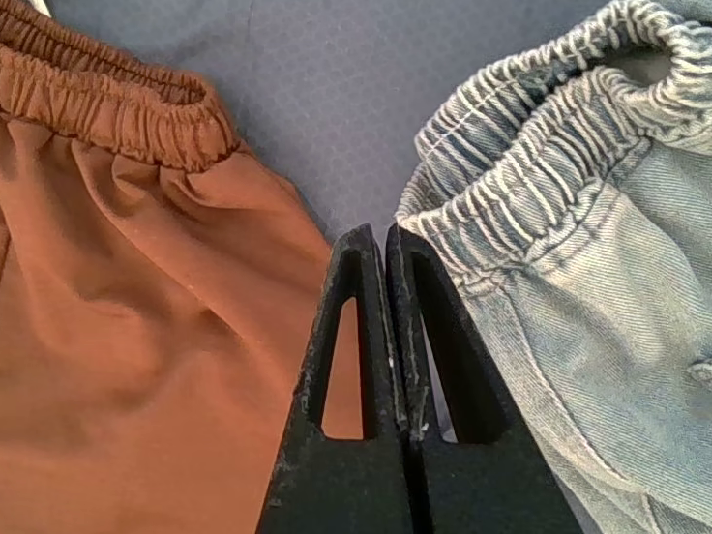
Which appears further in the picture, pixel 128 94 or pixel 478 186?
pixel 128 94

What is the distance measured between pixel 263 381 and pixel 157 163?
0.431ft

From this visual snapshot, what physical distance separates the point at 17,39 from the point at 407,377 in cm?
34.5

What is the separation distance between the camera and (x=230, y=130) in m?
0.335

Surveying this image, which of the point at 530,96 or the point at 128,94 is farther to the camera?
the point at 128,94

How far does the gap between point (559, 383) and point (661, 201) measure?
0.088 meters

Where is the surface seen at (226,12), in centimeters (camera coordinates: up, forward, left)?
(14.3, 34.1, 7.3)

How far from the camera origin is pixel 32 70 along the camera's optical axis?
0.323 m

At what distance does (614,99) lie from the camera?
251mm

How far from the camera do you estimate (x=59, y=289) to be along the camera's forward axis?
31.9 cm

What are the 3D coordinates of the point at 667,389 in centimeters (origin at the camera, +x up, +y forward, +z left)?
(-5.3, 27.2, -13.4)

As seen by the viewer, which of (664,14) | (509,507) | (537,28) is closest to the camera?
(509,507)

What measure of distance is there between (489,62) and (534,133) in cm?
9.1

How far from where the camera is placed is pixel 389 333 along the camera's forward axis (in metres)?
0.100

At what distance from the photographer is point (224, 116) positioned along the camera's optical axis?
33.5 centimetres

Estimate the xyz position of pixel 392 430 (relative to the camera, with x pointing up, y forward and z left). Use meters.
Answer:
(-0.023, 0.087, -0.005)

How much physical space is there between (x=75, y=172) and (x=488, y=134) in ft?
0.727

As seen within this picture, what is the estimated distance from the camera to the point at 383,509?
3.00 inches

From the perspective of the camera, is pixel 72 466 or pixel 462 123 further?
pixel 72 466

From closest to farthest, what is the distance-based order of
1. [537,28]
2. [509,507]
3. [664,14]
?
1. [509,507]
2. [664,14]
3. [537,28]

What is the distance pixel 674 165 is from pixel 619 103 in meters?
0.040

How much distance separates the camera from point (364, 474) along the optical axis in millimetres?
80

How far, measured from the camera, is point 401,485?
7.9 centimetres
